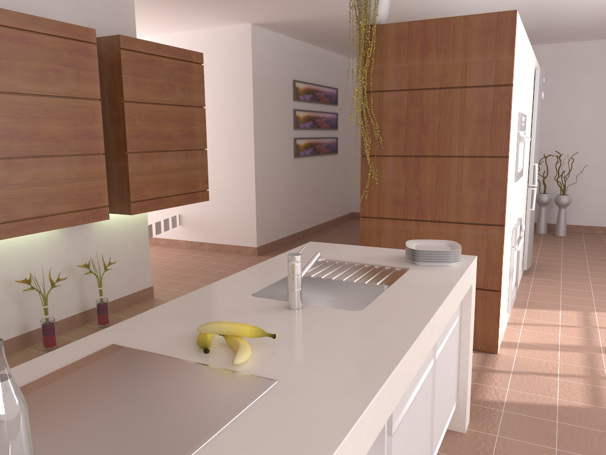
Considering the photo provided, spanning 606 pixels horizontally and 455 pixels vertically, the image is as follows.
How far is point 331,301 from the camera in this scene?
202 centimetres

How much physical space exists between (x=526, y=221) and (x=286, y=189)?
2807mm

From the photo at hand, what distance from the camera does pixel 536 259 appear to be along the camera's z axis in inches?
221

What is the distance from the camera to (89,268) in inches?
143

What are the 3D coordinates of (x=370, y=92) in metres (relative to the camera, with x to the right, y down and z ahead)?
(0.43, -0.86, 3.32)

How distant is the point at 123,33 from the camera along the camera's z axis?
396cm

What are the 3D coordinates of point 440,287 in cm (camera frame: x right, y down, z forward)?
(49, 21, 186)

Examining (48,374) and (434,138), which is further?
(434,138)

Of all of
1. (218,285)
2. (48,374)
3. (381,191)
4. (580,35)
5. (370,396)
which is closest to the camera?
(370,396)

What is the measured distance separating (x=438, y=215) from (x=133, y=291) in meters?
2.49

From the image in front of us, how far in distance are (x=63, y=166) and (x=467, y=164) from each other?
2.41 metres

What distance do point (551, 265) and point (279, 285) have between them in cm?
429

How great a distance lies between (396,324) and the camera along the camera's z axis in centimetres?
150

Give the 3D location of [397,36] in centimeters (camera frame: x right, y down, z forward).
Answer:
(58, -116, 318)

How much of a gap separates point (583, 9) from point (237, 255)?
14.1 feet

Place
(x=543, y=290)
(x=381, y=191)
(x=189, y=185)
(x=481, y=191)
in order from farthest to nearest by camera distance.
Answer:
1. (x=543, y=290)
2. (x=189, y=185)
3. (x=381, y=191)
4. (x=481, y=191)

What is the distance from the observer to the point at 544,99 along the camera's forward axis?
279 inches

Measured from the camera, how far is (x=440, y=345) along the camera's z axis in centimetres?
188

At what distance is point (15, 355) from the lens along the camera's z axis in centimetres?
327

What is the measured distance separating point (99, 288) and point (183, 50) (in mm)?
1889

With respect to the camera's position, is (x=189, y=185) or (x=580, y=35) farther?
(x=580, y=35)

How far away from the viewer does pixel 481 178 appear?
10.2 feet

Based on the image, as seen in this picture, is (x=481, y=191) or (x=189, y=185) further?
(x=189, y=185)
